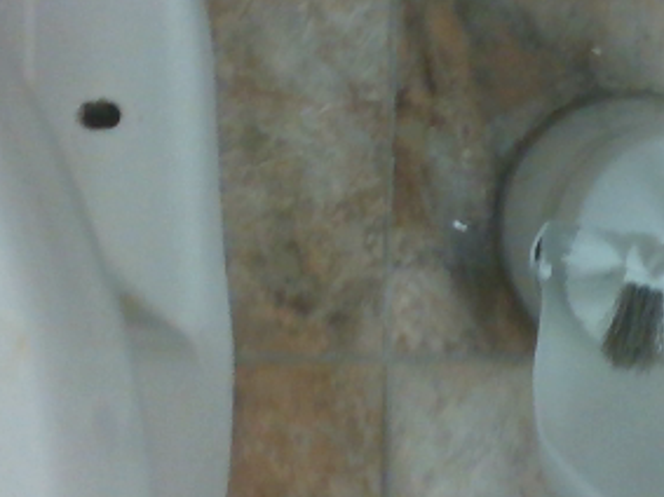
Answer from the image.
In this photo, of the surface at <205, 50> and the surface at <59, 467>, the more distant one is the surface at <205, 50>.
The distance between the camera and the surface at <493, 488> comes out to 0.707 m.
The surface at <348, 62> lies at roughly 0.707 m from the camera.
